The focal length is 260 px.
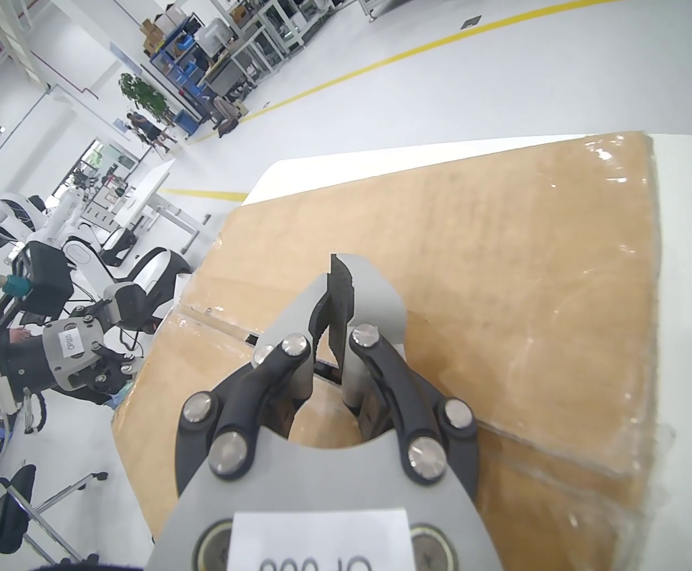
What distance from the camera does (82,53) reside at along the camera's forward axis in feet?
15.48

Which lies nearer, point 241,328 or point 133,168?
point 241,328

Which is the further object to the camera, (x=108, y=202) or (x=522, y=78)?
(x=108, y=202)

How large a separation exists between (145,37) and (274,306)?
6851mm

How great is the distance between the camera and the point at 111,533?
133.4 centimetres

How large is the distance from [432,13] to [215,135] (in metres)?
3.35

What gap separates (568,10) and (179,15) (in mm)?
5861

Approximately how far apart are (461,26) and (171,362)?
7.946 ft

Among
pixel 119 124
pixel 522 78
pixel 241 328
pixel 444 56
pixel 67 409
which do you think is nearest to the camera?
pixel 241 328

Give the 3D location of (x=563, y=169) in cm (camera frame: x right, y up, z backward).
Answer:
(9.3, 4.9, -10.7)

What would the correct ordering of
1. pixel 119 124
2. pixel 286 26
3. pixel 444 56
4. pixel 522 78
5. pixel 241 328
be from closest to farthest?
pixel 241 328
pixel 522 78
pixel 444 56
pixel 286 26
pixel 119 124

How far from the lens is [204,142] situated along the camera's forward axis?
399.7cm

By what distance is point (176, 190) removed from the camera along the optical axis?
11.736 ft

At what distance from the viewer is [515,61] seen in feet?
3.90

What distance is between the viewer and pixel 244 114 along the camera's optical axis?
3.45 m

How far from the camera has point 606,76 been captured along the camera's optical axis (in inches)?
35.33

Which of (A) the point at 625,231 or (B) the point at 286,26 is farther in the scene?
(B) the point at 286,26

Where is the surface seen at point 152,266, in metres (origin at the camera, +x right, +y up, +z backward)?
(-1.425, 0.142, -1.870)

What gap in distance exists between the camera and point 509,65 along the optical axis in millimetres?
1196

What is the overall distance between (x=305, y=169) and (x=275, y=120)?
8.604ft

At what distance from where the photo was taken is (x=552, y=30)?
3.717 feet

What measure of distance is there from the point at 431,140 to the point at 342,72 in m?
1.65

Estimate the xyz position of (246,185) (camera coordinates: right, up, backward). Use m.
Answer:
(-0.883, 0.891, -2.269)
